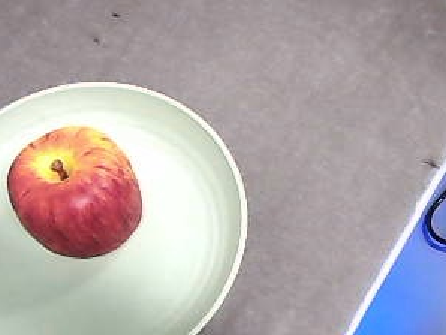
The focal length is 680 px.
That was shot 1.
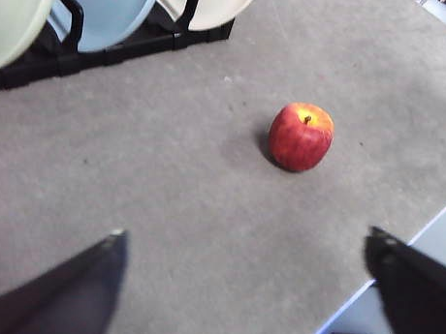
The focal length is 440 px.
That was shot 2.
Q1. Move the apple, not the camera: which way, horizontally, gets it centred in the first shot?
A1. right

